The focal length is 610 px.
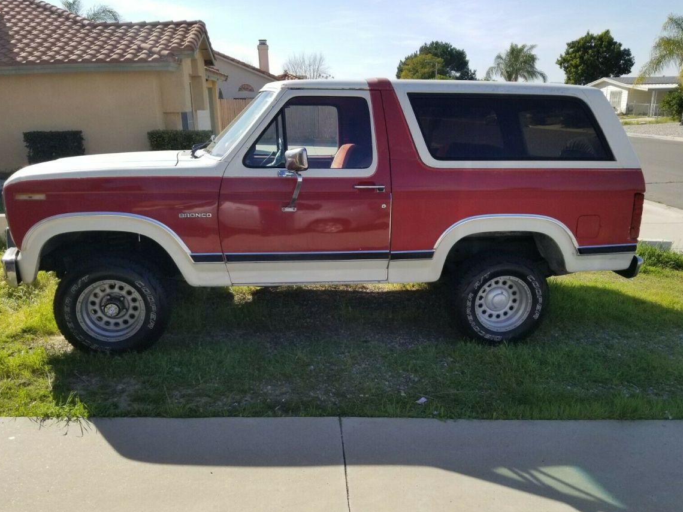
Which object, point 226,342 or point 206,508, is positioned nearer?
point 206,508

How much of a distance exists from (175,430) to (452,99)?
10.6ft

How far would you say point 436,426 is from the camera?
3978 mm

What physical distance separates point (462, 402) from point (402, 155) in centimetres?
189

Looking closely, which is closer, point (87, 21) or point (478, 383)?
point (478, 383)

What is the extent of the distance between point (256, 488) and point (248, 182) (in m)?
2.22

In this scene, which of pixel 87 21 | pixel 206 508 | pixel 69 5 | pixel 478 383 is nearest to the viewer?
pixel 206 508

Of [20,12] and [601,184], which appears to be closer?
[601,184]

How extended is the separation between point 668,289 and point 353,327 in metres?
3.79

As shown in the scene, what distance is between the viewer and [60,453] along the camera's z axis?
3611 mm

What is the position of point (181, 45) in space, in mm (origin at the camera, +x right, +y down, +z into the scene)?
(-3875, -5118, 14726)

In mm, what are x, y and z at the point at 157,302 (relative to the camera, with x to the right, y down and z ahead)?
(-1432, 360, 4717)

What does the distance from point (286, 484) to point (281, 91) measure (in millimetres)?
2861

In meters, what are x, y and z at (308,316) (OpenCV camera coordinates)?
(-0.32, 0.58, 5.80)

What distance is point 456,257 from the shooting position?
533 cm

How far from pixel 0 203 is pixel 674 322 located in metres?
10.3

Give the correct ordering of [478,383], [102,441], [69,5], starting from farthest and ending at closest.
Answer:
[69,5]
[478,383]
[102,441]

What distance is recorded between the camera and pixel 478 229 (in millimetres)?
4803

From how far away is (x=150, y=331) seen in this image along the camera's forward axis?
4.77m

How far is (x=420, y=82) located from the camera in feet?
16.1

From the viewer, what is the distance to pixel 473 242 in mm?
5205

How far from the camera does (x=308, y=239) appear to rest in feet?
15.3

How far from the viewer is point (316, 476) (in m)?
3.46
